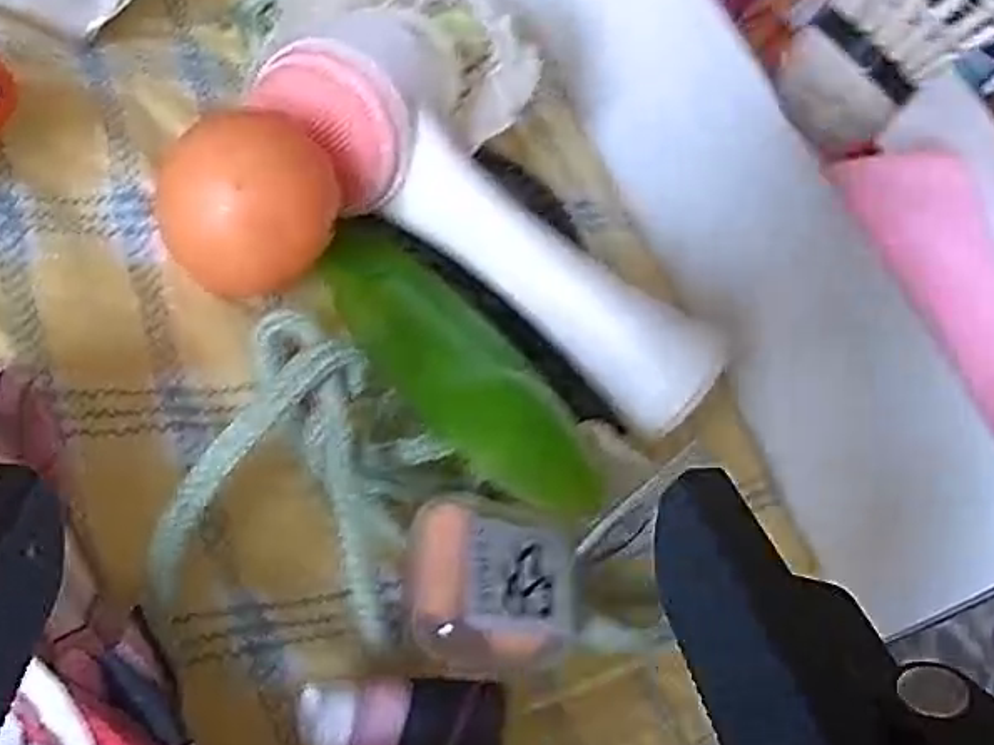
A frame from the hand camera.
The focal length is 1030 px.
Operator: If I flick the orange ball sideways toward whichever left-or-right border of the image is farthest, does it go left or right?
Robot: right
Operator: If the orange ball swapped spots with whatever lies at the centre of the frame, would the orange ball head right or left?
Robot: right
